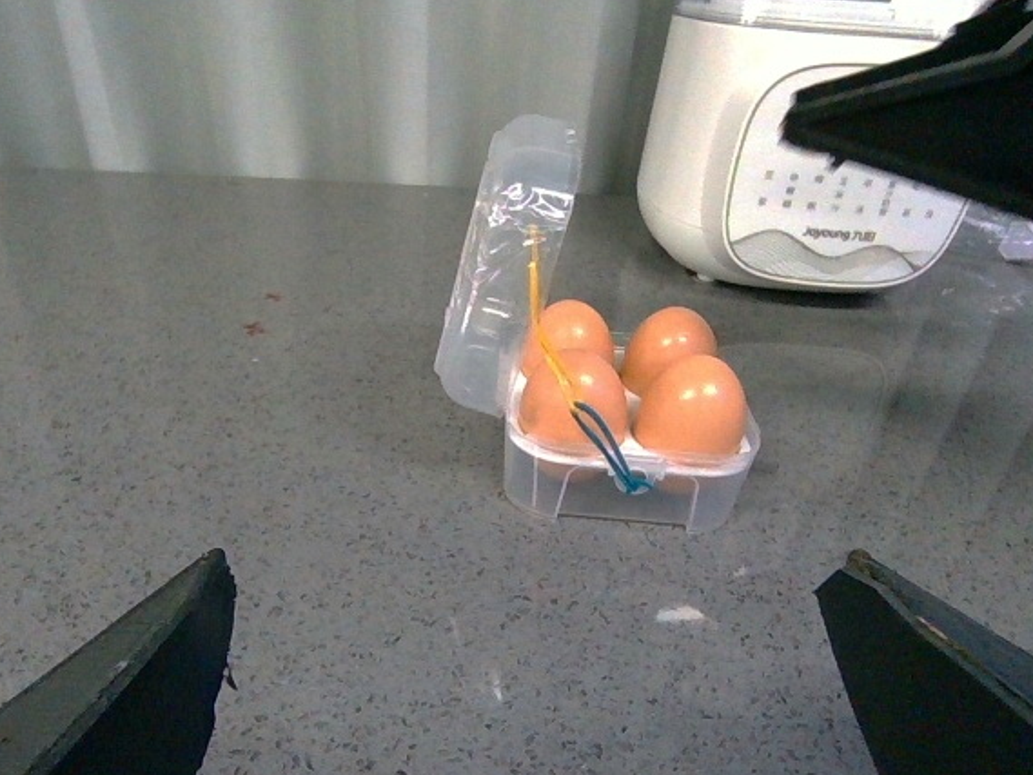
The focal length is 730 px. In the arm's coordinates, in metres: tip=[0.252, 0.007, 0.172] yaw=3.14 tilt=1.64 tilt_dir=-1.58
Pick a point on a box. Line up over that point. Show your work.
Box: at (627, 498)
Spot straight below the gripper: below the picture
Offset right in the picture ~ 0.057 m
Offset up in the picture ~ 0.154 m
Picture right, in the arm's axes = (cos(yaw), sin(yaw)) = (cos(3.14), sin(3.14)) = (-1.000, 0.002)
Picture up, in the arm's axes = (-sin(yaw), cos(yaw)) = (-0.002, -1.000)
Move = offset right * picture right + offset up * picture up = 0.057 * (-1.000, 0.002) + 0.154 * (-0.002, -1.000) = (-0.057, -0.154) m
Target = tip + move = (0.252, 0.007) + (-0.057, -0.154) = (0.195, -0.147) m
Distance to move = sqrt((-0.057)**2 + (-0.154)**2) = 0.164 m
Lined up before the move (within 0.02 m)? 0.164 >= 0.02, so no
